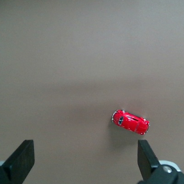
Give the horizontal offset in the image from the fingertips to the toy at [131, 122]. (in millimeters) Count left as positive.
-106

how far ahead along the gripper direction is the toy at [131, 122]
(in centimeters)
32.9

